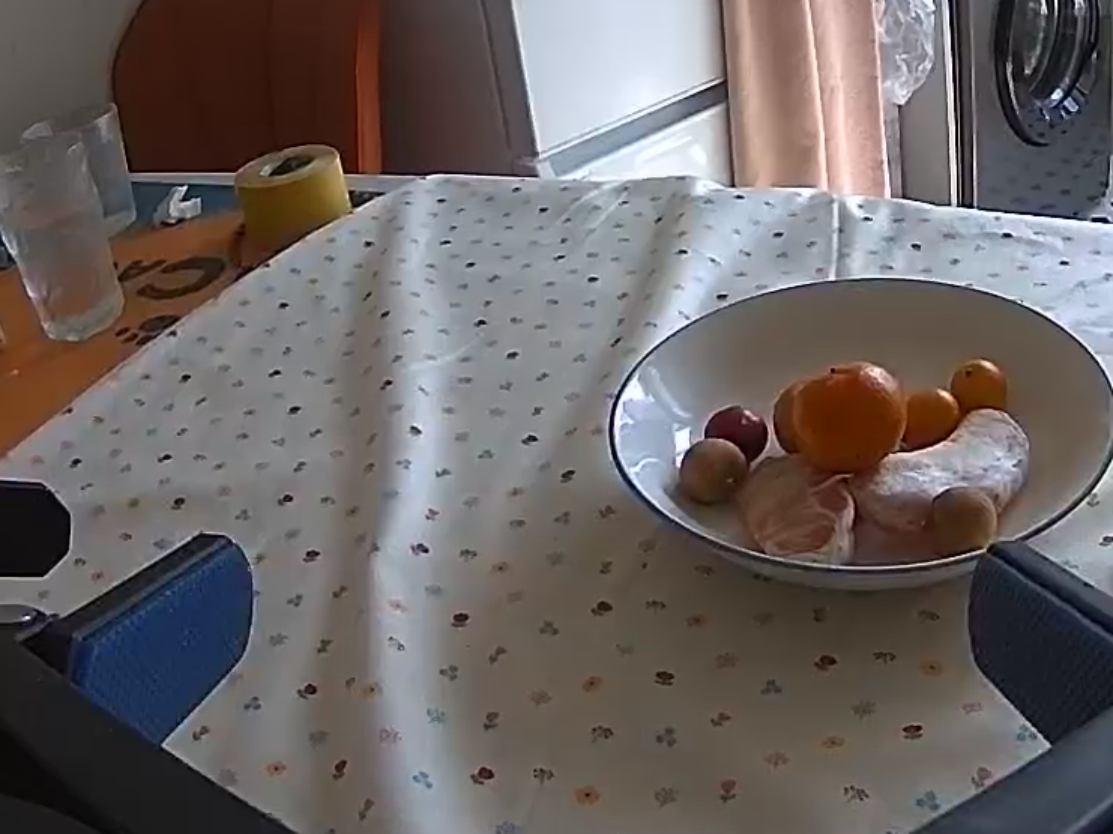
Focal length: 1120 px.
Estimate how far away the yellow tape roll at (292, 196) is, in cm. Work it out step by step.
Physical span: about 8.0 cm
Edges: (241, 215), (347, 186)
Apparent span = sqrt((347 - 241)^2 + (215 - 186)^2) = 110 px
Distance = focal length * physical span / apparent span = 1120 * 8.0 / 110 = 81.5 cm
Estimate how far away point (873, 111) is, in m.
1.55
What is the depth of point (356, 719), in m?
0.36
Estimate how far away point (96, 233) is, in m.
0.69
